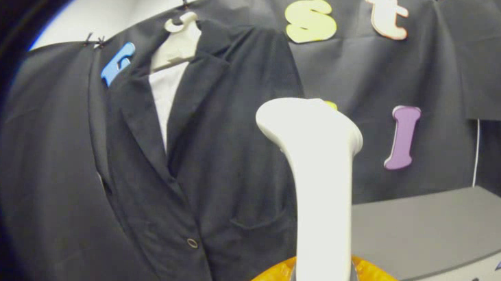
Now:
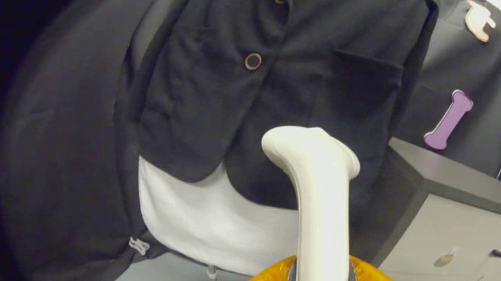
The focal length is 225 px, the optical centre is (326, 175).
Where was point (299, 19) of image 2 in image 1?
[194, 202]
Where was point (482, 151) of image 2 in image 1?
[449, 150]
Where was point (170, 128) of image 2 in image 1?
out of view
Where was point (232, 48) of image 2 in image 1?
[175, 235]
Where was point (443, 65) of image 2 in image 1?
[369, 89]
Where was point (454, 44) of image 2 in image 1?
[373, 59]
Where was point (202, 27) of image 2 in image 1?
[145, 221]
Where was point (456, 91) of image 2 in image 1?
[395, 110]
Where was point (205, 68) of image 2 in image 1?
[170, 248]
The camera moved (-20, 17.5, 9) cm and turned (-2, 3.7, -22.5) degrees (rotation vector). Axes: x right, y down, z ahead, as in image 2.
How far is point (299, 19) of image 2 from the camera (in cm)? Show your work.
Same point in image 1: (194, 202)
Lens distortion: too large to triangulate
Depth ≈ 21.3 cm
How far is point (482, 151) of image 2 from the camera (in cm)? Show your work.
Same point in image 1: (449, 150)
Lens distortion: too large to triangulate
Depth ≈ 83.8 cm
